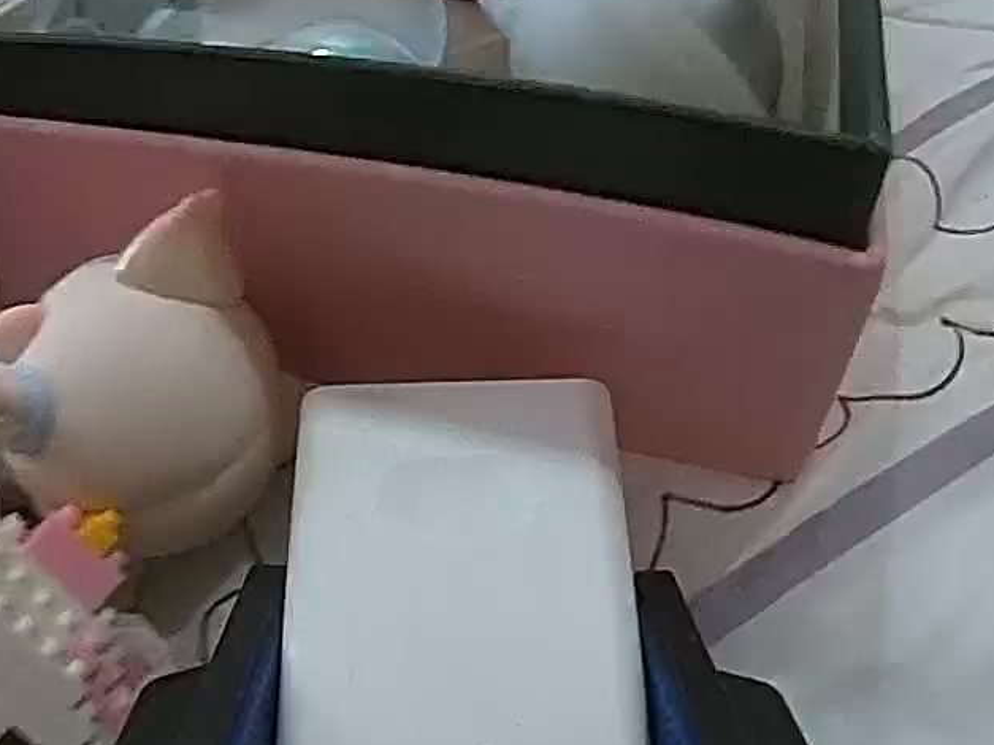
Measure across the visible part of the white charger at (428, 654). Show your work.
Actual size ≈ 3.9 cm
Edges: (281, 657), (639, 652)
Size in the image = √((639 - 281)² + (657 - 652)²) = 358 px
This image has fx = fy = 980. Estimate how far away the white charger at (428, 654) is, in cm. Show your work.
Distance = focal length × actual size / size in the image = 980 × 3.9 / 358 = 10.7 cm
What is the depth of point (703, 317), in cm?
11.3
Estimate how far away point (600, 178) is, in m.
0.104
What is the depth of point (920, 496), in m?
0.129
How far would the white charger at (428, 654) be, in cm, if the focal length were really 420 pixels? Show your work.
Distance = focal length × actual size / size in the image = 420 × 3.9 / 358 = 4.6 cm
